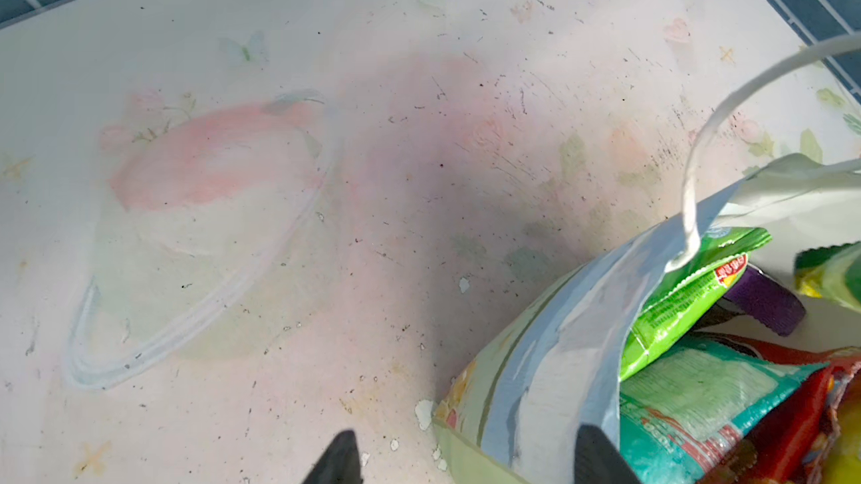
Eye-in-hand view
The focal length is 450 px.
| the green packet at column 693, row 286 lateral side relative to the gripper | right |
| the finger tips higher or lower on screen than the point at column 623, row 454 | higher |
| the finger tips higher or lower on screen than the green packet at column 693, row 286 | lower |
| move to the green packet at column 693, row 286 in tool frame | 118 mm to the right, 65 mm down and 124 mm forward |
